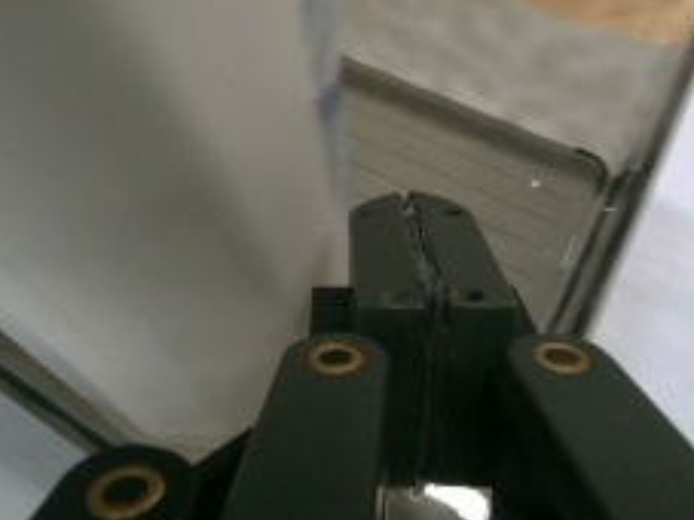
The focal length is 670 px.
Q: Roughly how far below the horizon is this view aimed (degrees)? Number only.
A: 63
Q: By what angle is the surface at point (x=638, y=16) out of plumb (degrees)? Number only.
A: 6
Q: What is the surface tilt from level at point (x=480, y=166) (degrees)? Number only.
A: 2
